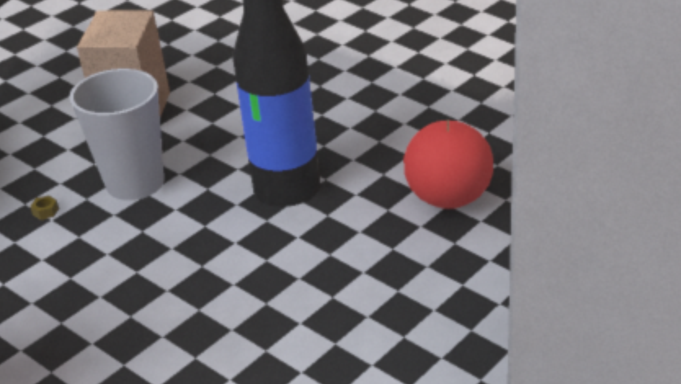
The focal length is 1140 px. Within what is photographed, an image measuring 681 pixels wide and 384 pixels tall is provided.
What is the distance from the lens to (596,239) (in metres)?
0.545

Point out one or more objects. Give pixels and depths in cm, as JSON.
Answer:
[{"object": "bottle", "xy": [273, 85], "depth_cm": 94.1}, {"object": "cup", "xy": [123, 133], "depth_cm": 98.8}]

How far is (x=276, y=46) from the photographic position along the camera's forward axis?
92.8 centimetres

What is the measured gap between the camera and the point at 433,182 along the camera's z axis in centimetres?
95.7

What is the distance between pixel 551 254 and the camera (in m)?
0.559

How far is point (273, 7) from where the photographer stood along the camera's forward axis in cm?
91.7

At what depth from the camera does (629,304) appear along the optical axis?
1.852ft

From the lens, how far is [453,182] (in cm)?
95.4
